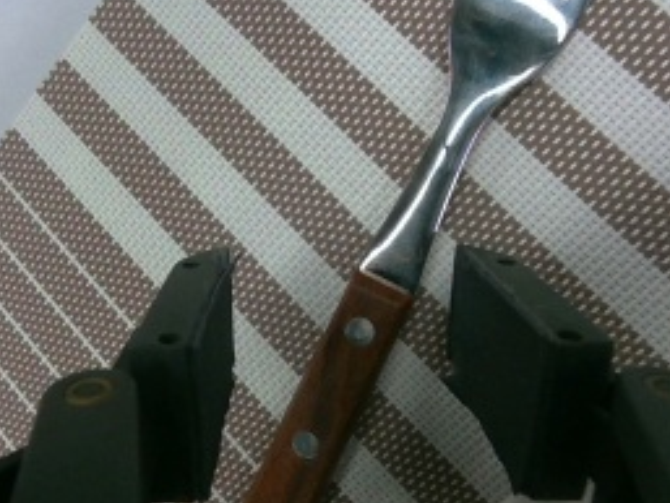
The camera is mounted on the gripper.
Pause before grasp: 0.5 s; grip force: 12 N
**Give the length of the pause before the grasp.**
0.5 s

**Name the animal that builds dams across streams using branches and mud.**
The beaver

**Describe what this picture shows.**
A metal utensil with a riveted wooden handle lies on a brown and white striped woven surface, with two dark gripper fingers on either side of it.

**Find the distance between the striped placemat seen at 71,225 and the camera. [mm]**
138

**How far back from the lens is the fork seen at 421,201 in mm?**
118

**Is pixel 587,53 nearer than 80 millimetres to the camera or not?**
no

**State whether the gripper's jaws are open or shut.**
Open

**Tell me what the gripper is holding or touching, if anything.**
The gripper doesn't appear to be holding or touching anything.

